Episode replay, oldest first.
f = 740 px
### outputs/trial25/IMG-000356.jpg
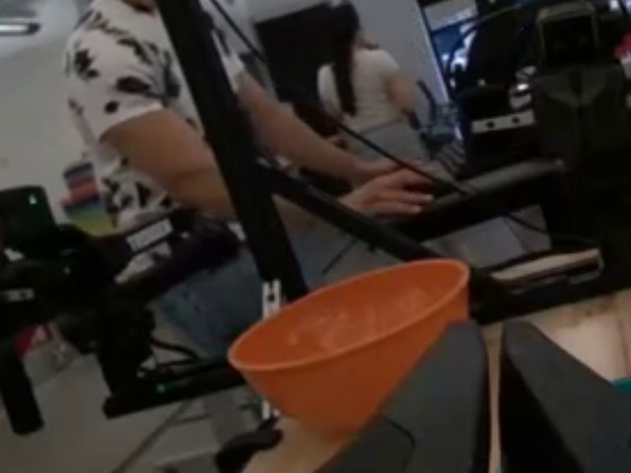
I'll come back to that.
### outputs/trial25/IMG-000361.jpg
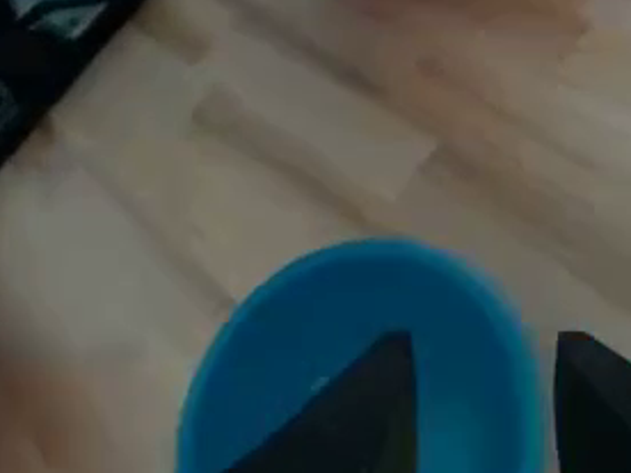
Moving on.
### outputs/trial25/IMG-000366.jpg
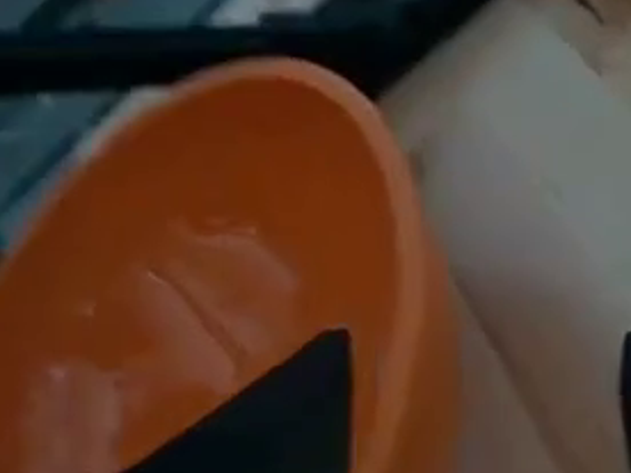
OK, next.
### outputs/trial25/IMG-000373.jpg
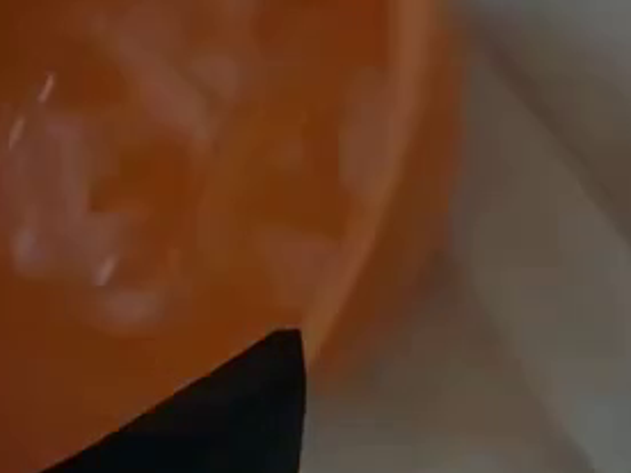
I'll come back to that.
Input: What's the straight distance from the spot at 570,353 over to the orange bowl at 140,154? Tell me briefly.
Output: ~5.9 in
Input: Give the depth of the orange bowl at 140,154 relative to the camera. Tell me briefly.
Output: 9.9 in, roughly.
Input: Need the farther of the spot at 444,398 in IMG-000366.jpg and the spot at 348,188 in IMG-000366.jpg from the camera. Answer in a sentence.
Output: It's the spot at 348,188 in IMG-000366.jpg.
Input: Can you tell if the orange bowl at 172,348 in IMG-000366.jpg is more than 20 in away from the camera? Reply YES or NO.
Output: NO
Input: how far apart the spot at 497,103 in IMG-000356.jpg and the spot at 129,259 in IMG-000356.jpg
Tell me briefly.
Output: Approximately 22.1 in.
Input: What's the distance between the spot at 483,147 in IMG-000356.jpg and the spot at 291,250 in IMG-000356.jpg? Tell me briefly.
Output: About 10.9 in apart.
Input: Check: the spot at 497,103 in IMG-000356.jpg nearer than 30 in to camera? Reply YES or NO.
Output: YES
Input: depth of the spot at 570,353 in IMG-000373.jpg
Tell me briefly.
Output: About 7.9 in.
